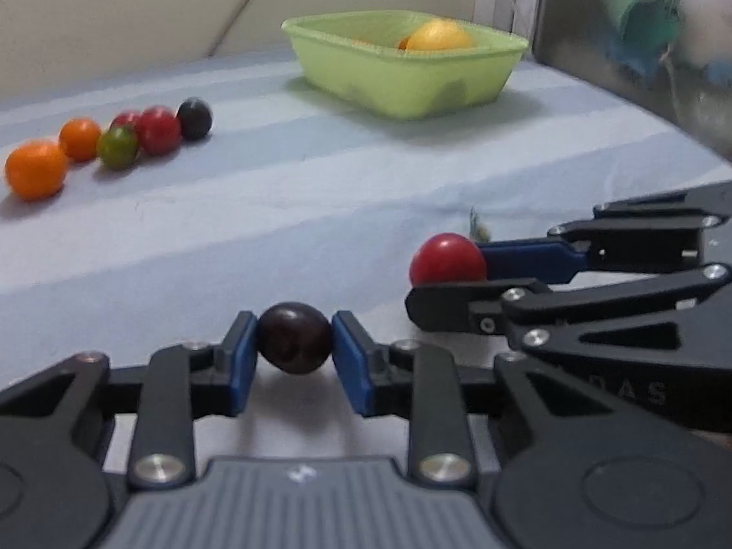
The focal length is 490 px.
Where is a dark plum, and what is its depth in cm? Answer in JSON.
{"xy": [295, 338], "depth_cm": 13.5}
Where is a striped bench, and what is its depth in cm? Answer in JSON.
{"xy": [225, 232], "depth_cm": 22.7}
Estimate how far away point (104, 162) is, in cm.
27.3
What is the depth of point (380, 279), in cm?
20.1
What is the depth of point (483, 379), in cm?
9.0
